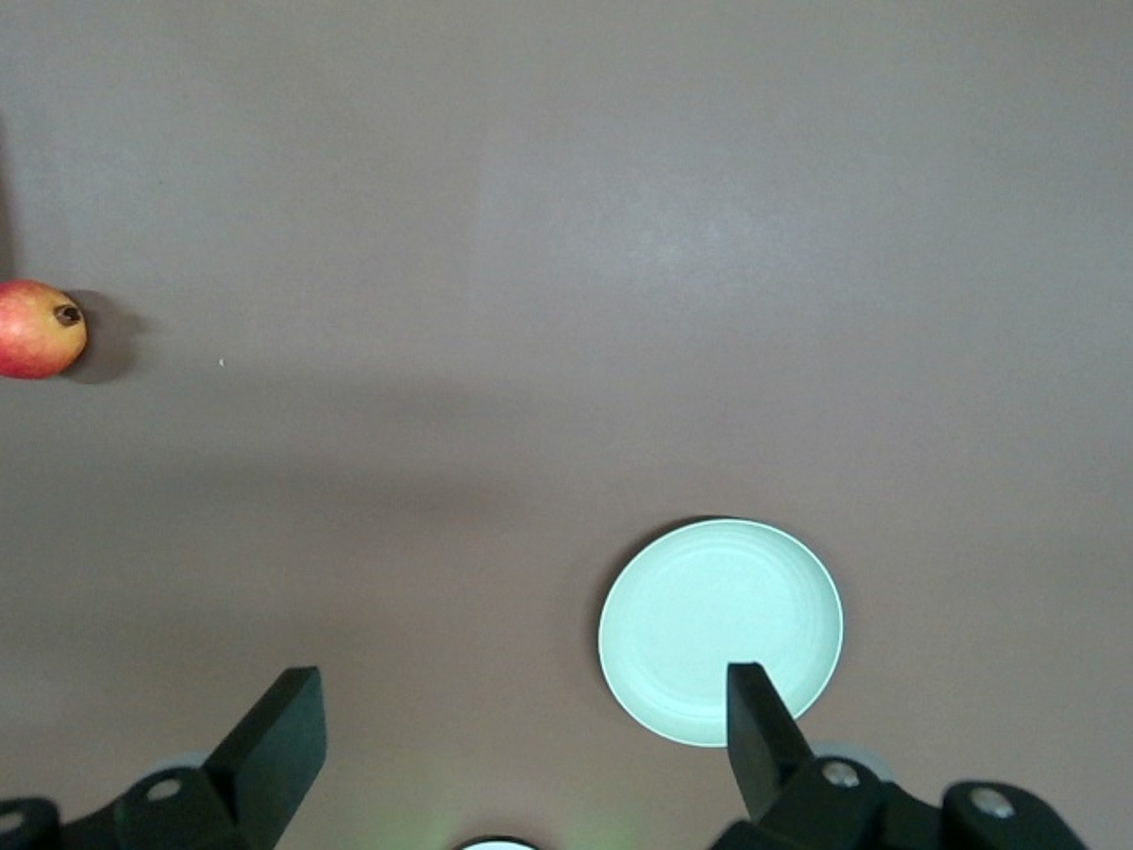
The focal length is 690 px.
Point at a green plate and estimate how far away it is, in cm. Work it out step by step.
Position in the image: (710, 620)
Opposite edges: (605, 675), (834, 584)
Apparent size = √((834 - 605)² + (675 - 584)²) = 246 px
Actual size ≈ 22.5 cm
Depth = focal length × actual size / apparent size = 690 × 22.5 / 246 = 63.1 cm
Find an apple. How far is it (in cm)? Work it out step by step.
Position in the image: (39, 330)
Opposite edges: (45, 284), (45, 378)
Apparent size = 378 - 284 = 94 px
Actual size ≈ 7.2 cm
Depth = focal length × actual size / apparent size = 690 × 7.2 / 94 = 52.9 cm
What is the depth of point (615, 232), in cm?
57.6
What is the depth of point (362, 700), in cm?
64.8
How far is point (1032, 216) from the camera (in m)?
0.58
